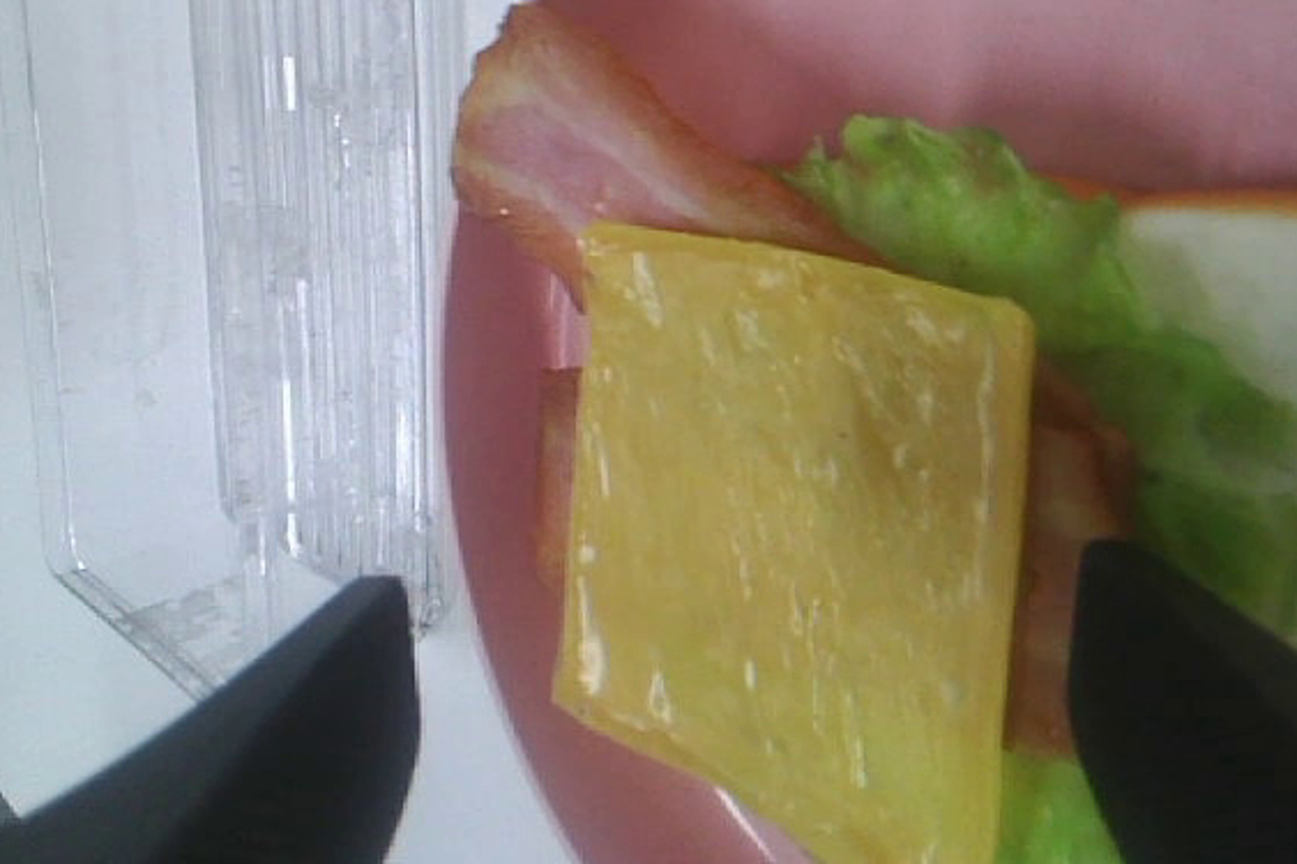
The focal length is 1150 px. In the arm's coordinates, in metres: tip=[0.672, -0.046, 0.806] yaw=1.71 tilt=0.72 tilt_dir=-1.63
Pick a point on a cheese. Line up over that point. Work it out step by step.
Cheese: at (779, 549)
Where the gripper would land: (910, 534)
Offset right in the image ≈ -0.021 m
Offset up in the image ≈ -0.008 m
Image right, in the arm's axes = (cos(yaw), sin(yaw)) = (cos(1.71), sin(1.71)) = (-0.139, 0.990)
Image up, in the arm's axes = (-sin(yaw), cos(yaw)) = (-0.990, -0.139)
Move = offset right × image right + offset up × image up = -0.021 × (-0.139, 0.990) + (-0.008) × (-0.990, -0.139) = (0.011, -0.020) m
Target = tip + move = (0.672, -0.046) + (0.011, -0.020) = (0.683, -0.066) m
Distance to move = √(0.011² + (-0.020)²) = 0.023 m
Lined up before the move (within 0.02 m)? 0.023 ≥ 0.02, so no
